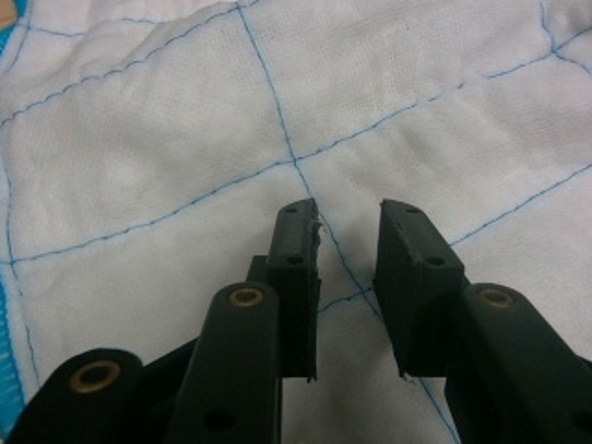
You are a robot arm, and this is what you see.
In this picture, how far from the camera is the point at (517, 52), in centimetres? 13.8 cm
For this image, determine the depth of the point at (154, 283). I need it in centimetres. 10.1 cm
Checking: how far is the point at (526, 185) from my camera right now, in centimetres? 12.3 cm
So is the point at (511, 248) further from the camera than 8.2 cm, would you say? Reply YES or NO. YES
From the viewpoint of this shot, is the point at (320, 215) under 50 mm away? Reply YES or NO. NO
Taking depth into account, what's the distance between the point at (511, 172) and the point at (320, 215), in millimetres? 67 mm
